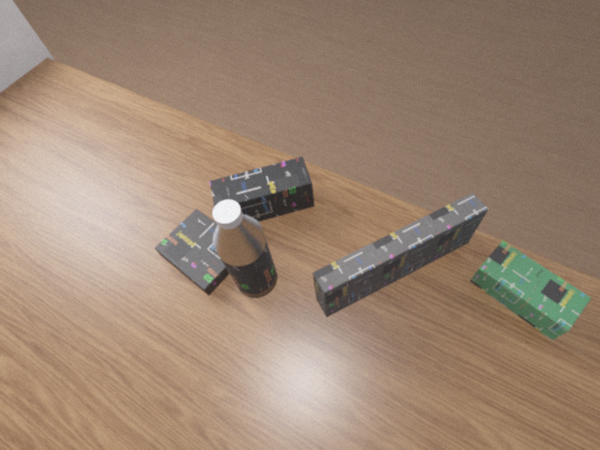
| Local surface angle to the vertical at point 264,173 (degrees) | 90° |
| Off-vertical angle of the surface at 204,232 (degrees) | 90° |
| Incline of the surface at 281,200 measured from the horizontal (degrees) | 90° |
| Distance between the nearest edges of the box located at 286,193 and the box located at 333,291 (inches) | 6in |
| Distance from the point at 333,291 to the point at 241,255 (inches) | 5in |
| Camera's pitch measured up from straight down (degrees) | 31° |
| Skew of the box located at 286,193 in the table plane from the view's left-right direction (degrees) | 15° |
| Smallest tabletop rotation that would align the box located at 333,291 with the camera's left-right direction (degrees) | 27° |
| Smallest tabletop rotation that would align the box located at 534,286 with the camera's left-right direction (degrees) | 45° |
